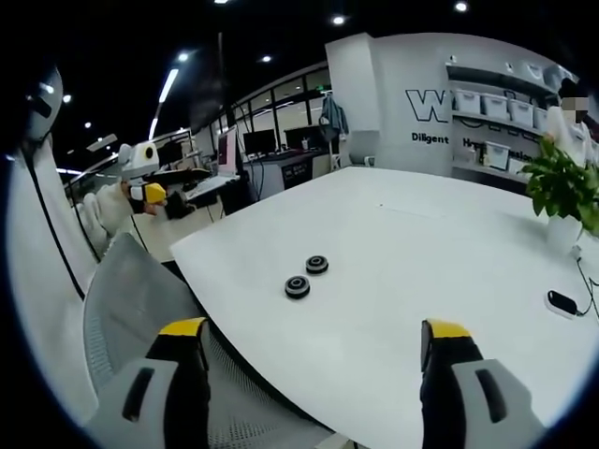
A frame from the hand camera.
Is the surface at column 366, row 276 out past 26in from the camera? No.
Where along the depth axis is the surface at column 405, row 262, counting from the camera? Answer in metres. 0.364m or so.
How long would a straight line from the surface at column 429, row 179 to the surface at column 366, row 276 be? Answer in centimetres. approx 82.9cm
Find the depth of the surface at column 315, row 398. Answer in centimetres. It's roughly 16.6cm from the lens.
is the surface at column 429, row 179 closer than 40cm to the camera No.
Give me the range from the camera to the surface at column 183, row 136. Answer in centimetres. Somewhere near 460.3cm.
